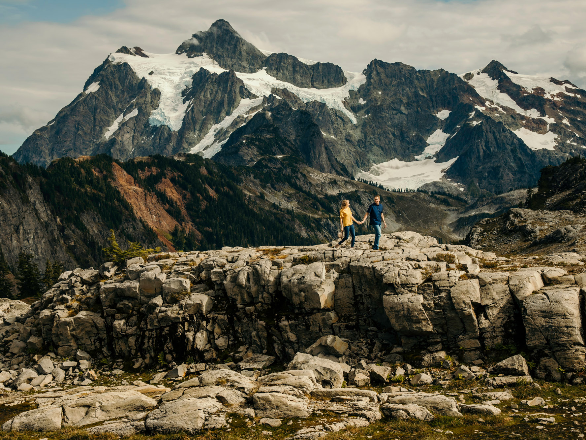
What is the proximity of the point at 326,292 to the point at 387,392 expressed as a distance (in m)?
10.7

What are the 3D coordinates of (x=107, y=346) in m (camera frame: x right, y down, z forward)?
(-18.21, 12.39, 43.67)

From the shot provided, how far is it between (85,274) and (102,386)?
57.9 ft

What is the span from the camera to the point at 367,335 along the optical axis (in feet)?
113

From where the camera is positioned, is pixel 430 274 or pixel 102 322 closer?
pixel 430 274

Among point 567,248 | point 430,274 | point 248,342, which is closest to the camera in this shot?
point 430,274

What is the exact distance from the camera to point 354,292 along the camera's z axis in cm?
3588

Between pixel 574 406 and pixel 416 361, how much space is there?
33.4ft

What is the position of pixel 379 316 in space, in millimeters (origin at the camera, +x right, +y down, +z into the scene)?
(6783, 7595, 34498)

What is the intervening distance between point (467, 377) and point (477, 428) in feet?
22.6

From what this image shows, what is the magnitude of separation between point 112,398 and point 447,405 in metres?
20.3

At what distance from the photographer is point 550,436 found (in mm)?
19287

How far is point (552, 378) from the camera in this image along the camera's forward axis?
2582cm

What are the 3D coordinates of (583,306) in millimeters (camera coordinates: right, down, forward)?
(18211, 5421, 27126)

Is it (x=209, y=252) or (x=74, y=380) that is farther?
(x=209, y=252)

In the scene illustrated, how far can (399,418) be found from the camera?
74.8 feet

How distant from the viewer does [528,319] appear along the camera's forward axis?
2777cm

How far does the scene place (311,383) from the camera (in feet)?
87.3

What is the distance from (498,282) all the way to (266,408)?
18.3m

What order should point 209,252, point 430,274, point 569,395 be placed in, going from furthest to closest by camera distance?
point 209,252 > point 430,274 > point 569,395

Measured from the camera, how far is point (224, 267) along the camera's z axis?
141ft

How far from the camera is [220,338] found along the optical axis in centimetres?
3948

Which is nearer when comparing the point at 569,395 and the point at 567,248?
the point at 569,395
